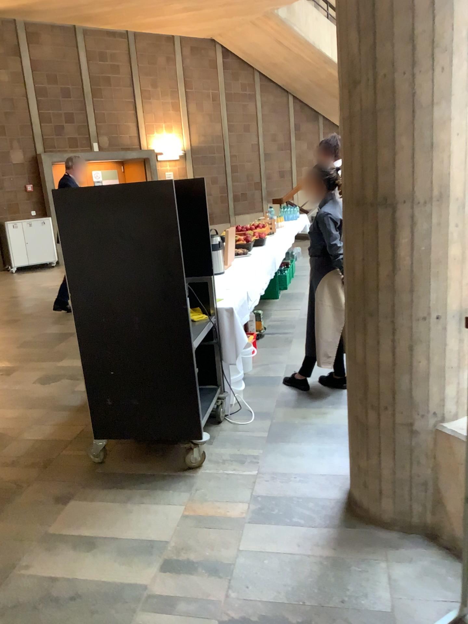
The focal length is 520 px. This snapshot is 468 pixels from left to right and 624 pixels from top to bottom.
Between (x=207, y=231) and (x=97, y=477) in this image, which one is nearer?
(x=97, y=477)

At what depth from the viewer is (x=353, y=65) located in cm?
186

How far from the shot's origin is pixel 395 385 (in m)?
2.05

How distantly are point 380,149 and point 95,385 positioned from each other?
187 cm

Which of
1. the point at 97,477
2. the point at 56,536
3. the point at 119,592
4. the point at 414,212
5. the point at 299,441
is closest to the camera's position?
the point at 414,212

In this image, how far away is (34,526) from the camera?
96.0 inches

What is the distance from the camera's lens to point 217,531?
2.30m

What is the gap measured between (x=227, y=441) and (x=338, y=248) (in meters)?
1.37

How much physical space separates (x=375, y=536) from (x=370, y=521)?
0.09 m

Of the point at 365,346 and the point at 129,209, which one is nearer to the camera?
the point at 365,346

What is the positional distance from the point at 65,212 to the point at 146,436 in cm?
126

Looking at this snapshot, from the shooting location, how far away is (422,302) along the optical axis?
193cm

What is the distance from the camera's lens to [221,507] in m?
2.47

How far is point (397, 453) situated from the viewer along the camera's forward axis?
2.12 m

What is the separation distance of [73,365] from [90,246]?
2.28 metres

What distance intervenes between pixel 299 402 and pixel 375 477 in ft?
4.34

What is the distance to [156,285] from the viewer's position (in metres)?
2.59

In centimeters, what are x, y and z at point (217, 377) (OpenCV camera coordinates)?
(-12, 43, 334)

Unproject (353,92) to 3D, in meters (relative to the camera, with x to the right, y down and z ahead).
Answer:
(0.43, -0.79, 1.88)

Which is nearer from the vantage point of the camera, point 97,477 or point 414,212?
point 414,212

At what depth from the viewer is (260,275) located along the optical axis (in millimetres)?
4273

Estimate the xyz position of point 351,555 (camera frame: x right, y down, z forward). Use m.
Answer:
(0.47, 0.99, 2.09)

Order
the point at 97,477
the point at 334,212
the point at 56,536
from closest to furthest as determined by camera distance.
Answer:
1. the point at 56,536
2. the point at 97,477
3. the point at 334,212
